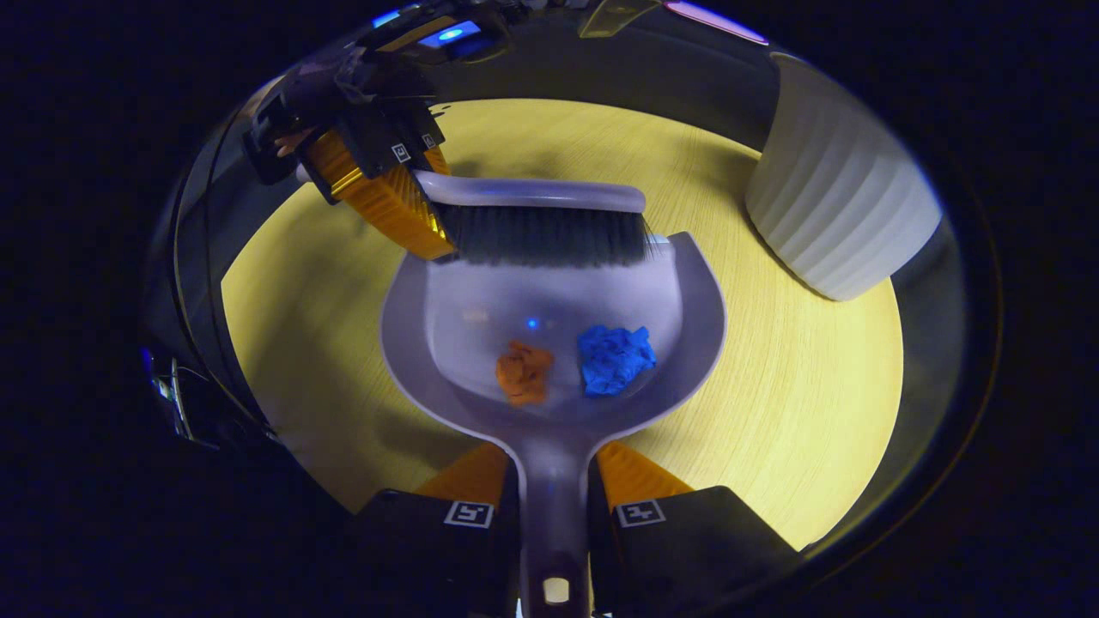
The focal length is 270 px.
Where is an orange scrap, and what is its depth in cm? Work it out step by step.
Pixel: (525, 372)
Endpoints: (495, 369), (546, 380)
Size in pixels = √((546 − 495)² + (380 − 369)²) = 52 px
Physical size ≈ 2.8 cm
Depth = focal length × physical size / size in pixels = 270 × 2.8 / 52 = 14.5 cm
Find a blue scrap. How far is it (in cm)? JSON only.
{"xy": [614, 356], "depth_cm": 14.0}
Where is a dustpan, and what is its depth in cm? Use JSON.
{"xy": [403, 343], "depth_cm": 13.9}
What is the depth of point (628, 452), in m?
0.11
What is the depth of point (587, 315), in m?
0.16
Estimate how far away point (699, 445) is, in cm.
12.5
